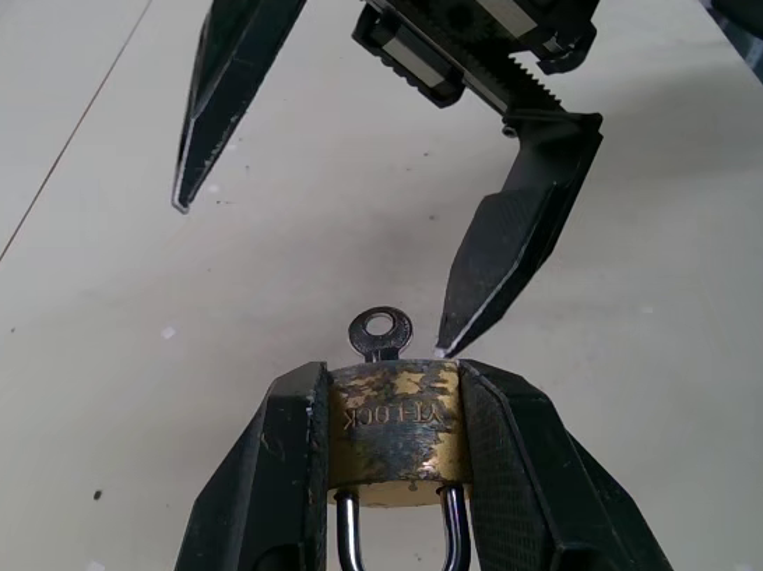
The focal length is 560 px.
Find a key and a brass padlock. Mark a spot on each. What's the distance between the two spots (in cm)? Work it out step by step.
Key: at (380, 335), depth ≈ 10.6 cm
Brass padlock: at (394, 437), depth ≈ 8.8 cm
Difference in the image plane ≈ 1.6 cm
Depth difference = 10.6 - 8.8 = 1.8 cm
Total distance = sqrt(difference in the image plane^2 + depth difference^2) = sqrt(1.6^2 + 1.8^2) = 2.4 cm
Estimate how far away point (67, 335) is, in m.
0.227
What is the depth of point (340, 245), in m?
0.239
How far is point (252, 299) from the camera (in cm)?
22.6
